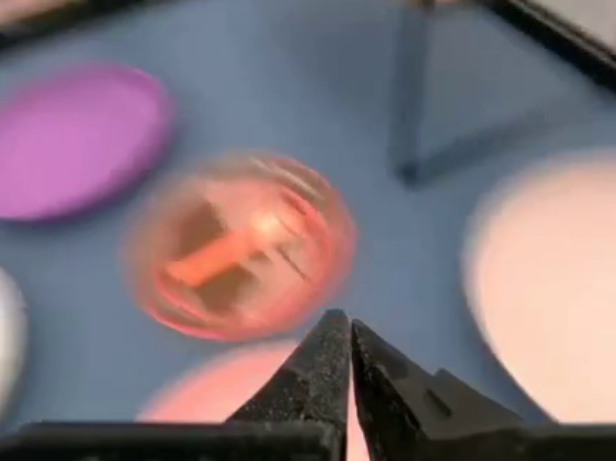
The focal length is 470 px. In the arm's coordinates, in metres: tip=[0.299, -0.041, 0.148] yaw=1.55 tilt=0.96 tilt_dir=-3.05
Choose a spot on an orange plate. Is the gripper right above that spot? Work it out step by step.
Orange plate: pixel (240, 247)
Going straight down, the gripper lands at: (364, 456)
Error right in the picture ~ -0.077 m
Error up in the picture ~ 0.139 m
Picture right, in the arm's axes = (cos(yaw), sin(yaw)) = (cos(1.55), sin(1.55)) = (0.021, 1.000)
Picture up, in the arm's axes = (-sin(yaw), cos(yaw)) = (-1.000, 0.021)
Move = error right * picture right + error up * picture up = -0.077 * (0.021, 1.000) + 0.139 * (-1.000, 0.021) = (-0.141, -0.074) m
Goal = tip + move = (0.299, -0.041) + (-0.141, -0.074) = (0.158, -0.115) m
Distance to move = sqrt((-0.141)**2 + (-0.074)**2) = 0.159 m
Lined up (within 0.02 m)? 0.159 >= 0.02, so no
